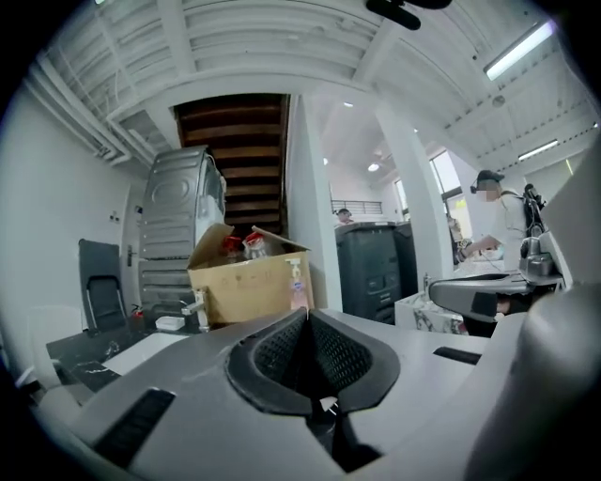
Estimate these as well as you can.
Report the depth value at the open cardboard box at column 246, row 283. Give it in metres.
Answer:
About 0.532 metres.
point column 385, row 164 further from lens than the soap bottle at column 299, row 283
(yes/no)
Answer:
Yes.
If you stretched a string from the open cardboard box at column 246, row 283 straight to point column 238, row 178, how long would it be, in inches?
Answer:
I get 64.4 inches.
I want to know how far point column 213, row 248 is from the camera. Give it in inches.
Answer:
Around 28.7 inches.
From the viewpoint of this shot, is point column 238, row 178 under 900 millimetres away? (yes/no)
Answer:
No.
